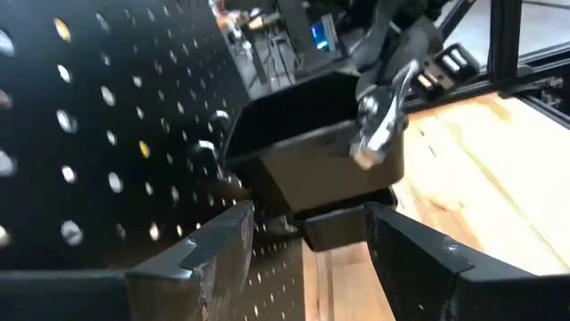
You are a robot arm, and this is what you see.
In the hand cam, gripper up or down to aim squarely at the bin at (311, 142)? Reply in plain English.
In the camera picture, the vertical way to aim at the bin at (311, 142) is up.

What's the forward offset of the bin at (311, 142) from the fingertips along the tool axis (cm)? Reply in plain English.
Along the gripper's pointing direction, the bin at (311, 142) lies ahead of the fingertips by 5.7 cm.

